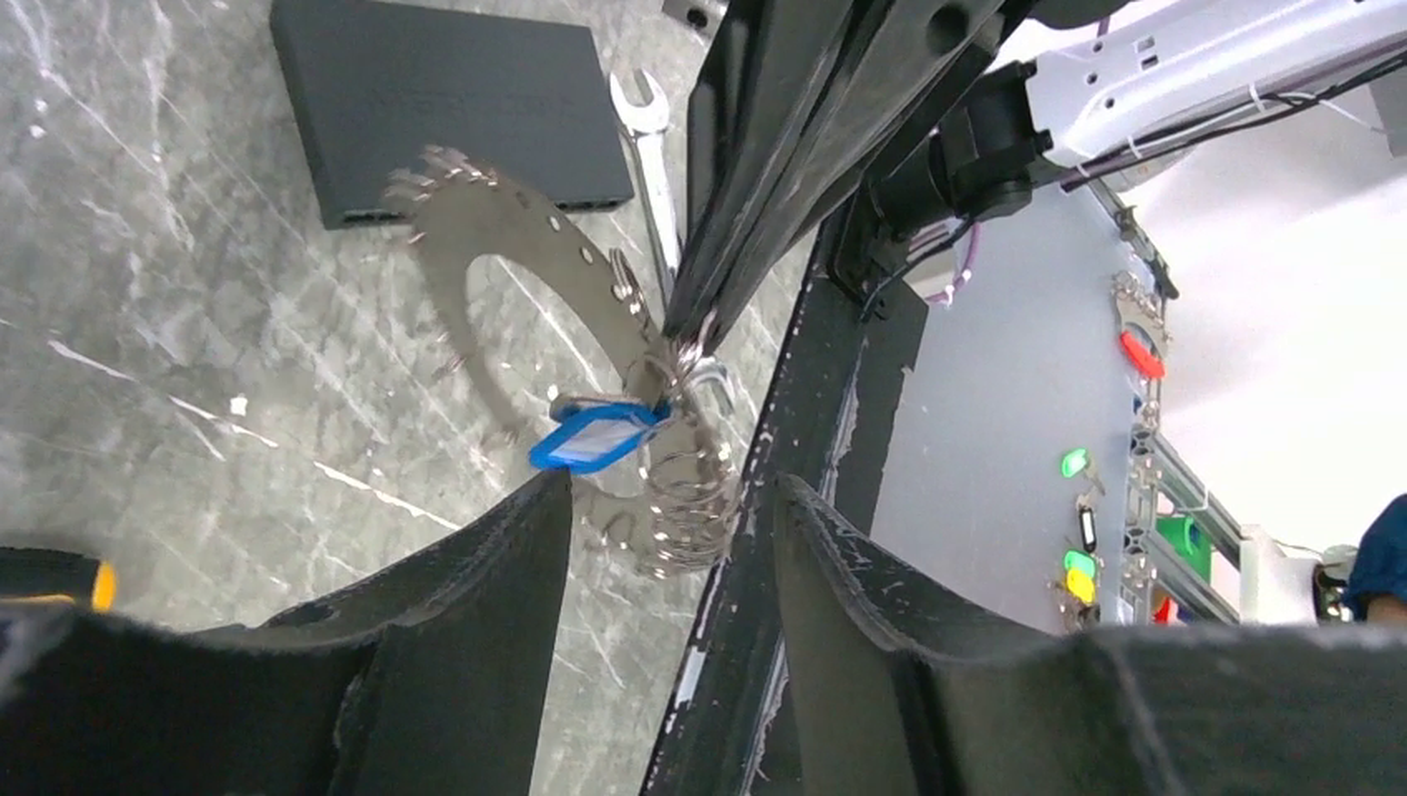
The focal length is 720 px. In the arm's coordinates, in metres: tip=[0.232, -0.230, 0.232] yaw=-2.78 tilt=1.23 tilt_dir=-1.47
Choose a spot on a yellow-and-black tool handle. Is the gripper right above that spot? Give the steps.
Yellow-and-black tool handle: pixel (45, 576)
Where the gripper would land: (400, 538)
Gap right in the image ≈ -0.115 m
Gap up in the image ≈ -0.019 m
Image right, in the arm's axes = (cos(yaw), sin(yaw)) = (cos(-2.78), sin(-2.78)) = (-0.935, -0.354)
Image up, in the arm's axes = (-sin(yaw), cos(yaw)) = (0.354, -0.935)
Move = gap right × image right + gap up × image up = -0.115 × (-0.935, -0.354) + (-0.019) × (0.354, -0.935) = (0.101, 0.058) m
Target = tip + move = (0.232, -0.230) + (0.101, 0.058) = (0.333, -0.172) m
Length of the move = √(0.101² + 0.058²) = 0.116 m
Lined up (within 0.02 m)? 0.116 ≥ 0.02, so no
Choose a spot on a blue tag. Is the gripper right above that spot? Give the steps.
Blue tag: pixel (603, 430)
Where the gripper would land: (400, 538)
Gap right in the image ≈ -0.004 m
Gap up in the image ≈ 0.015 m
Image right, in the arm's axes = (cos(yaw), sin(yaw)) = (cos(-2.78), sin(-2.78)) = (-0.935, -0.354)
Image up, in the arm's axes = (-sin(yaw), cos(yaw)) = (0.354, -0.935)
Move = gap right × image right + gap up × image up = -0.004 × (-0.935, -0.354) + 0.015 × (0.354, -0.935) = (0.009, -0.013) m
Target = tip + move = (0.232, -0.230) + (0.009, -0.013) = (0.241, -0.243) m
Length of the move = √(0.009² + (-0.013)²) = 0.016 m
Lined up (within 0.02 m)? 0.016 < 0.02, so yes
